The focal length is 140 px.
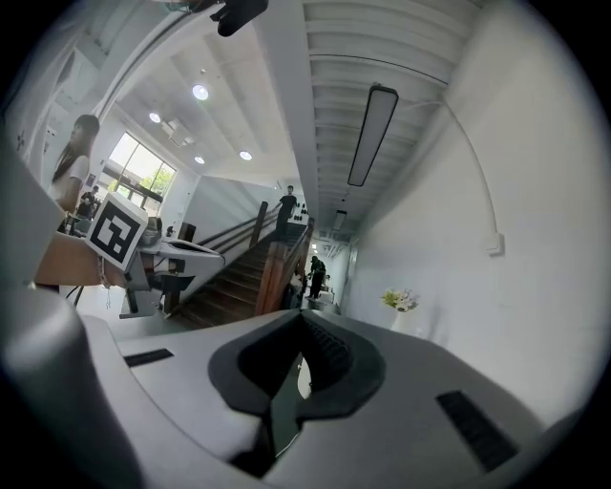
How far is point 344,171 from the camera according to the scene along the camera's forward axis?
6.692ft

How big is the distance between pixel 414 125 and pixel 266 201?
12.240 feet

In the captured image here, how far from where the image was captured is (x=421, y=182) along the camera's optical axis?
1092 mm

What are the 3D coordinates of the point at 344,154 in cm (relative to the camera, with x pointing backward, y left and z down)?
(-169.8, -53.6, -112.2)

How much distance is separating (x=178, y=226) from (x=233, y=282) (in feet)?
4.083

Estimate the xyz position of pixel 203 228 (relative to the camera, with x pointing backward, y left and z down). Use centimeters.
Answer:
(-207.2, 162.7, -17.2)

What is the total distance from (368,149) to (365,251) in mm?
2169

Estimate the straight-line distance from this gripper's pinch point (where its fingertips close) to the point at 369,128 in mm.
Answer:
1353

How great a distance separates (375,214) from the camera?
2.545 meters

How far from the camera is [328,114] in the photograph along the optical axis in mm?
1187

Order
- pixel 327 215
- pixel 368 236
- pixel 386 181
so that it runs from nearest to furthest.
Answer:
pixel 386 181, pixel 368 236, pixel 327 215

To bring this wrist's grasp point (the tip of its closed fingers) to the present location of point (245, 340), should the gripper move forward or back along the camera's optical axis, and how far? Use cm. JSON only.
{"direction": "back", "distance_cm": 4.6}

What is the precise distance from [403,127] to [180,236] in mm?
2965

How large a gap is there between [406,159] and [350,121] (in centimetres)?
84.9

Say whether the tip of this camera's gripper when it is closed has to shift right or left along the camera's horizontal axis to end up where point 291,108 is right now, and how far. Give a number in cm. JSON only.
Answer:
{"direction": "left", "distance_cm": 10.7}

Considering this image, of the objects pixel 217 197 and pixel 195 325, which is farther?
pixel 217 197

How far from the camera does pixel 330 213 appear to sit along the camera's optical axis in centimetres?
365.9

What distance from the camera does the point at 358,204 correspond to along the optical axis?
2912mm

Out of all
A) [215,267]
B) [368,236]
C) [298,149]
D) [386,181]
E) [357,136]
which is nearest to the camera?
[215,267]

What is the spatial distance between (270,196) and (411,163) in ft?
12.538

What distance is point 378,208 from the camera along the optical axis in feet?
7.950

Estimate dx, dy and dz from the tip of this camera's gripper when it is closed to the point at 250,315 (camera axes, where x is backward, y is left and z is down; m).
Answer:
(-1.722, 0.742, 1.029)

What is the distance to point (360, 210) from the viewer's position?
3140 mm

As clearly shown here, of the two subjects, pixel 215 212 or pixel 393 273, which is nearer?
pixel 393 273

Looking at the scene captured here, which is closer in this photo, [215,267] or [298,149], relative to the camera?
[215,267]

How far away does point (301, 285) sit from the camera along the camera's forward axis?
9.484 ft

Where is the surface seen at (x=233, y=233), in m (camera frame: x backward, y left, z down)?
(-2.903, 1.503, -0.124)
